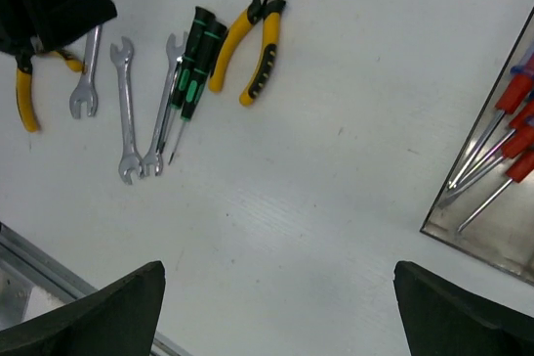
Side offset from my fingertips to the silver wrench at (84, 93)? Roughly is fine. left by 9 inches
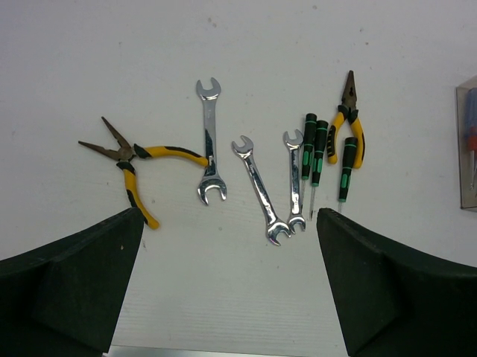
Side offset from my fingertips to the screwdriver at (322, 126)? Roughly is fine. right by 5 inches
